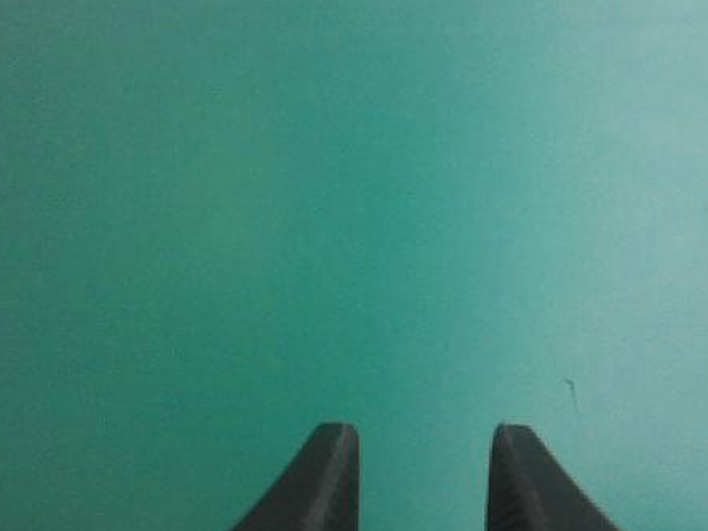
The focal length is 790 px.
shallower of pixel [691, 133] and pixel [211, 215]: pixel [691, 133]
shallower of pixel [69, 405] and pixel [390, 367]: pixel [390, 367]
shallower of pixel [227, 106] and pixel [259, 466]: pixel [259, 466]
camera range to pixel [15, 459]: 14 in
